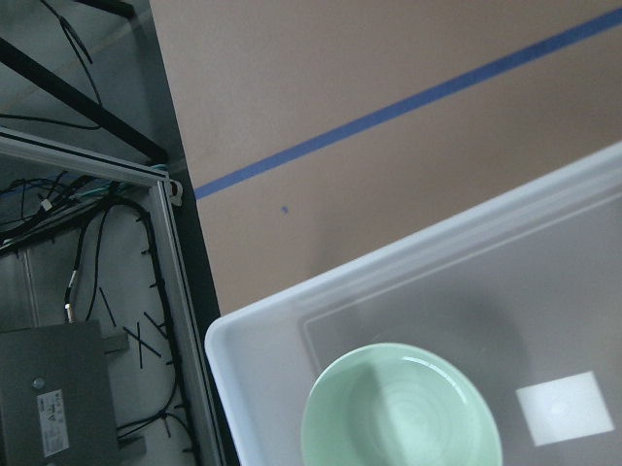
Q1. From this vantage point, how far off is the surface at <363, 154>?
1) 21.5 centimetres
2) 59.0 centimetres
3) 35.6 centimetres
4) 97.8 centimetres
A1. 3

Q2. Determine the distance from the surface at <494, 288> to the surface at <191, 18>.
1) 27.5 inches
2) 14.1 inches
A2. 2

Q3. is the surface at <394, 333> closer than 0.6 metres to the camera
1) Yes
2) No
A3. 1

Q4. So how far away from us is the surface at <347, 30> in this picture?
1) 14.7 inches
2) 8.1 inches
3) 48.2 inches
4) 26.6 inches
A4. 1

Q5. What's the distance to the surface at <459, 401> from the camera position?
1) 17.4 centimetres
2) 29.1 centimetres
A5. 2

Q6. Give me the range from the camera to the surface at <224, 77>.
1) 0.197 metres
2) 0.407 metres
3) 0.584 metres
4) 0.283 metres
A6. 2

